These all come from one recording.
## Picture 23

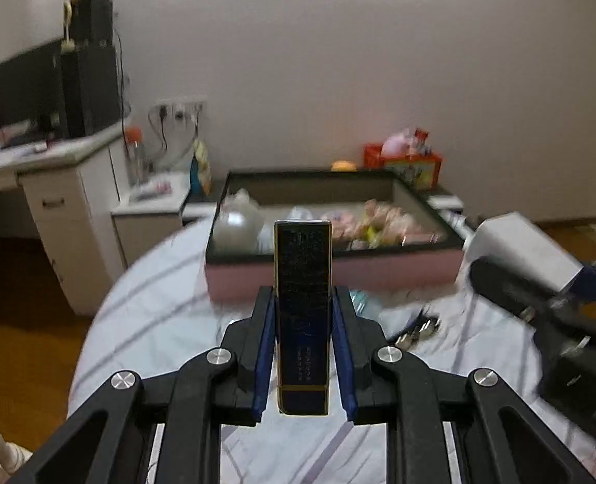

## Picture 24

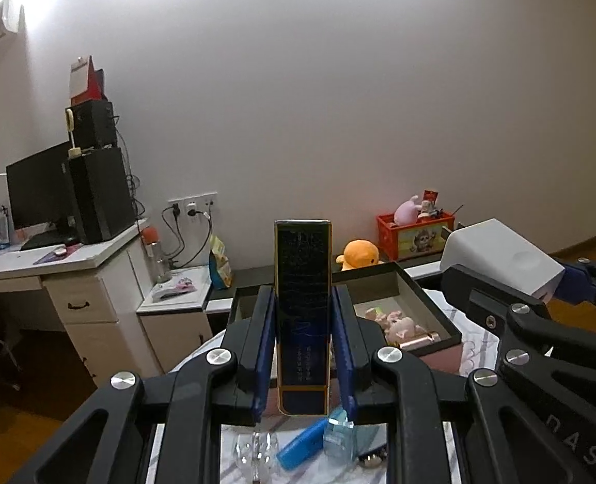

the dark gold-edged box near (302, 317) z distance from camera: 4.3 in
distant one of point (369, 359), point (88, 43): Point (88, 43)
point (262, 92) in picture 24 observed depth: 50.9 in
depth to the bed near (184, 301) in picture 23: 12.3 in
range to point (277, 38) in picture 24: 47.8 in
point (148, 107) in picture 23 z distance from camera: 49.3 in
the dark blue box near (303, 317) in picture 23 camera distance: 4.4 in
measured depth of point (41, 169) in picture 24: 45.3 in
